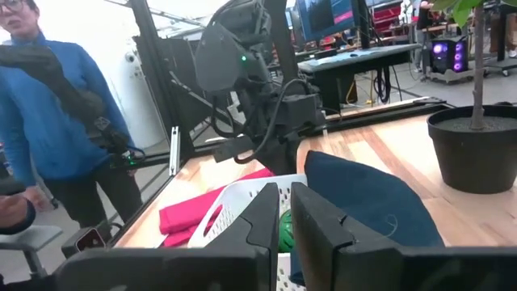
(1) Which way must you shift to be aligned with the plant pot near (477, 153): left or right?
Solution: right
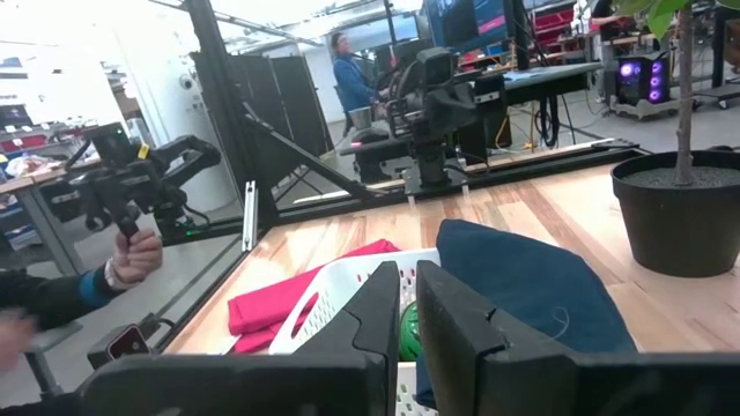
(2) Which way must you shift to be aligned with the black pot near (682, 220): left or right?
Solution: right
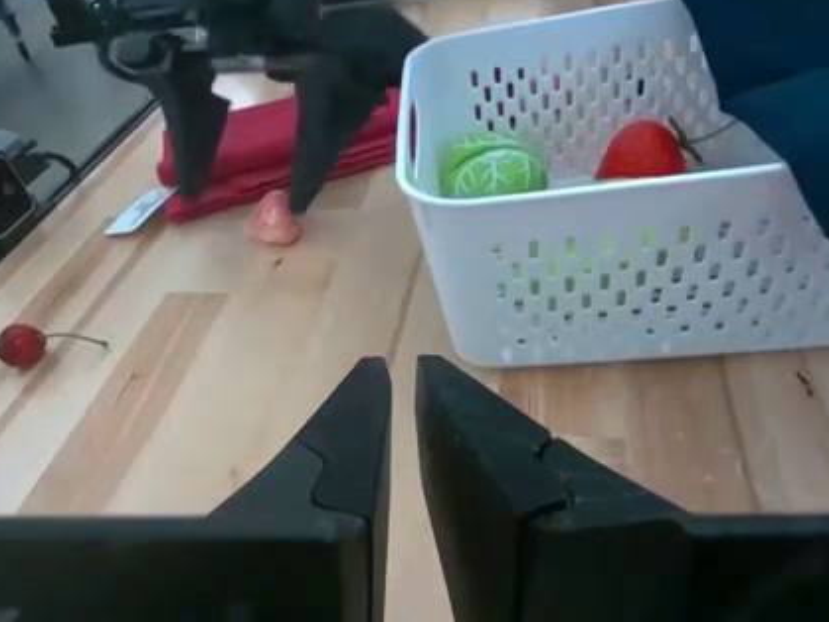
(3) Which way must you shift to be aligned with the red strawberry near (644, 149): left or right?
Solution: right
